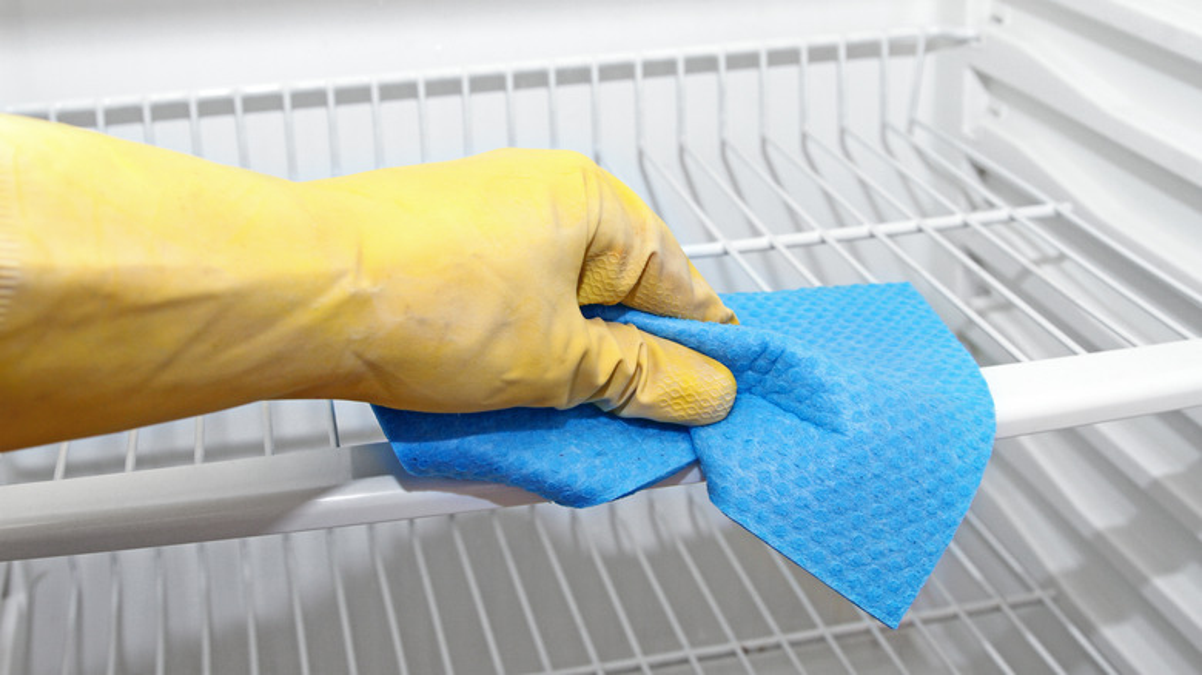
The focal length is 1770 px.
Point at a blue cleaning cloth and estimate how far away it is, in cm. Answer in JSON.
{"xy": [788, 436], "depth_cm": 76.2}
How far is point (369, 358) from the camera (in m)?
0.672
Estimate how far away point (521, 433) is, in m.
0.733
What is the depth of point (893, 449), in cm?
75.6
